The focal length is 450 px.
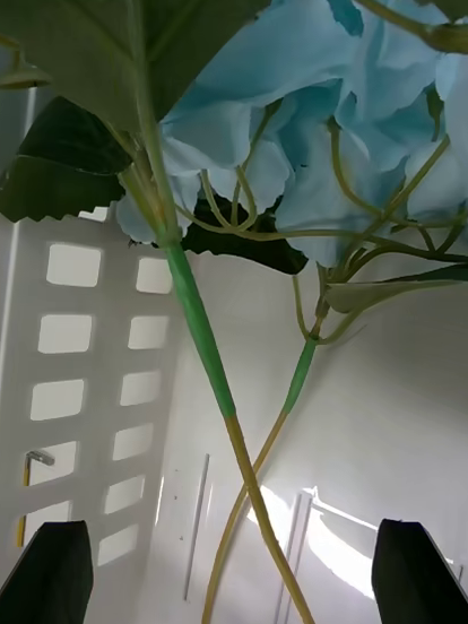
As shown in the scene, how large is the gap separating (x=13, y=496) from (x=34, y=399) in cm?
3.8

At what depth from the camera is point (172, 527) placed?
22.0 cm

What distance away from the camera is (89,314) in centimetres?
17.6

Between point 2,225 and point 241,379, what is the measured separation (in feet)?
0.369

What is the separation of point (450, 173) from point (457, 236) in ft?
0.127

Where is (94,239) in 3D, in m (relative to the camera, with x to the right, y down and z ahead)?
(-0.054, -0.028, 0.171)

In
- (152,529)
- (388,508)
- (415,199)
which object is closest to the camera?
(415,199)

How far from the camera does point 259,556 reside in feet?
0.633

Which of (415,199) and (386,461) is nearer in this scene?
(415,199)

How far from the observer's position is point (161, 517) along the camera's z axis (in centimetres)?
22.4

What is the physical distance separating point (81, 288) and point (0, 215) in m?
0.040

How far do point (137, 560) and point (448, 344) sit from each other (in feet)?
0.597

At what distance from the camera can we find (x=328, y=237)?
0.130m

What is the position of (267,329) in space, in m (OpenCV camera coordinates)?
(0.014, 0.008, 0.192)

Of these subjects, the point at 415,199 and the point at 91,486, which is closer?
the point at 415,199

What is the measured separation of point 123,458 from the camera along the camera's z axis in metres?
0.203

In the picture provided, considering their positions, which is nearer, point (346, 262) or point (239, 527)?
point (346, 262)

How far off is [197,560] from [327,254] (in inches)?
6.46

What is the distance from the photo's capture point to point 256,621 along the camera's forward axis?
0.193 meters

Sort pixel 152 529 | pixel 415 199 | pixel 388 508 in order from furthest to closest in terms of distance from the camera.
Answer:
1. pixel 152 529
2. pixel 388 508
3. pixel 415 199

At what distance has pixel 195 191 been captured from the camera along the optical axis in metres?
0.141

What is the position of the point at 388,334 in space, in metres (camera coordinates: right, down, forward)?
(0.057, 0.008, 0.165)

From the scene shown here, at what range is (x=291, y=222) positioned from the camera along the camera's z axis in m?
0.136
